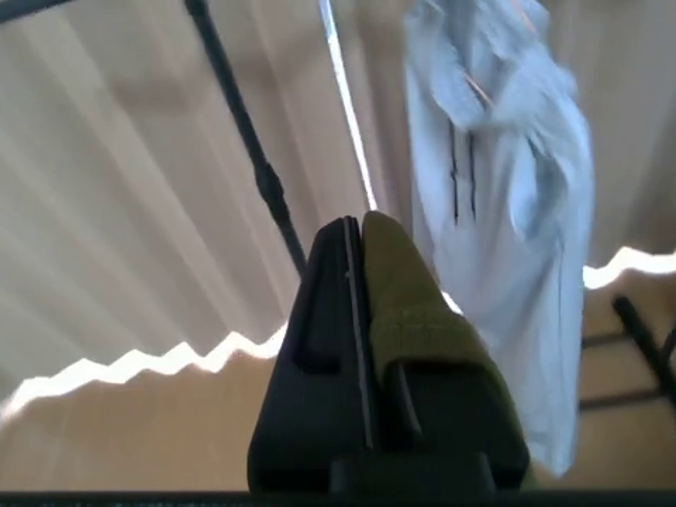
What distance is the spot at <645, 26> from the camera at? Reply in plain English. Relative to the camera, the spot at <645, 26> sits at a depth of 0.805 meters.
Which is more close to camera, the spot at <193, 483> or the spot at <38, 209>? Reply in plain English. The nearer to the camera, of the spot at <193, 483> and the spot at <38, 209>, is the spot at <38, 209>.
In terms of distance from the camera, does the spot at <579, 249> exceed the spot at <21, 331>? Nope.
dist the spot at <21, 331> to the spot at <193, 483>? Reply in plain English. The distance of the spot at <21, 331> from the spot at <193, 483> is about 0.668 meters.
